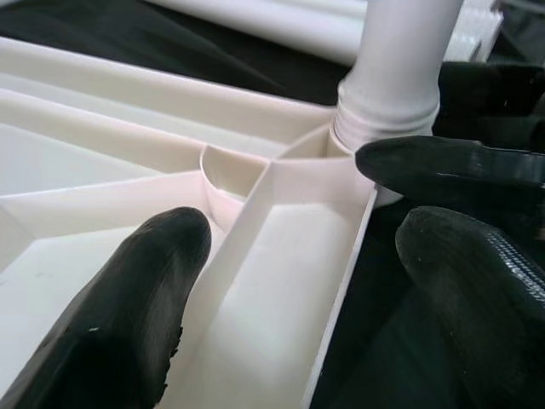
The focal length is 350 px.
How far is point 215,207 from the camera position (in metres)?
0.191

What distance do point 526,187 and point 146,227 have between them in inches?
5.08

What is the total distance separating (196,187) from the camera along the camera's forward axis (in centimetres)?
19.3

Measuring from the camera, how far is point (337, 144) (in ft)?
0.618

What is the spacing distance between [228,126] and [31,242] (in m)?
0.142

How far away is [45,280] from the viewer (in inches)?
6.99

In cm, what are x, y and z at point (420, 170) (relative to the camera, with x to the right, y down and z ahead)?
(5.9, -1.4, 14.1)

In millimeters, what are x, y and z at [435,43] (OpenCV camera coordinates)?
(65, -66, 138)

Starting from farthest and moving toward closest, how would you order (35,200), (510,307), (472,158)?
(35,200) → (472,158) → (510,307)

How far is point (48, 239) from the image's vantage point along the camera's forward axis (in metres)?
0.196

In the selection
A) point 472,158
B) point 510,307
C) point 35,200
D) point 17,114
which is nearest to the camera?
point 510,307

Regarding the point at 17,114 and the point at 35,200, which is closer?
the point at 35,200

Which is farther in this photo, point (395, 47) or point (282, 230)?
point (282, 230)

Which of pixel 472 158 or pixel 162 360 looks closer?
pixel 162 360

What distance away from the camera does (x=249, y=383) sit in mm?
140

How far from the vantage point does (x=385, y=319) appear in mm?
159

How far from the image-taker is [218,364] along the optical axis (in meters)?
0.146

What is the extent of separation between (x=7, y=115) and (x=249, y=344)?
0.249 meters

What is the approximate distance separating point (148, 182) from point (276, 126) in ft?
0.303

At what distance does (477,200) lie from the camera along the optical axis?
0.134 m

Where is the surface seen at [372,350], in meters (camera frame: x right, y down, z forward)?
(0.042, 0.064, 0.150)

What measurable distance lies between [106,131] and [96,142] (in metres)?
0.016

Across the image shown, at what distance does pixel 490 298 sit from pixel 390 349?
0.319 ft
